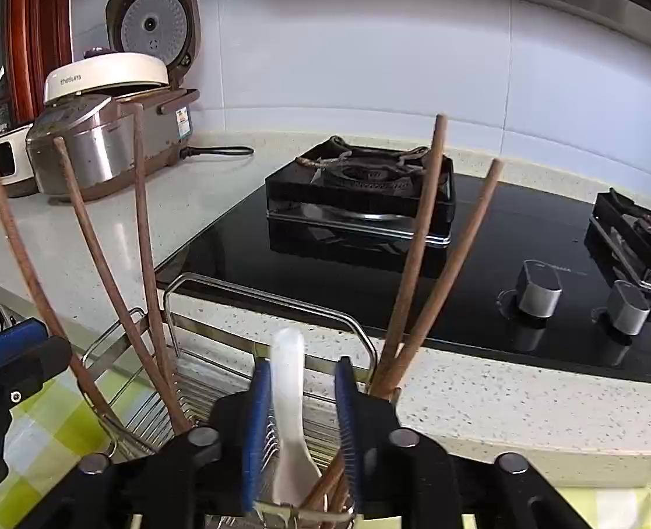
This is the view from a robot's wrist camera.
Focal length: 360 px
the point at (410, 43) distance to camera (centimetres) = 57.9
distant one of the point at (266, 277), the point at (445, 151) = point at (445, 151)
camera-to-point at (378, 440) distance (centimetres) = 7.4
the point at (276, 204) camera range (centimetres) = 40.6
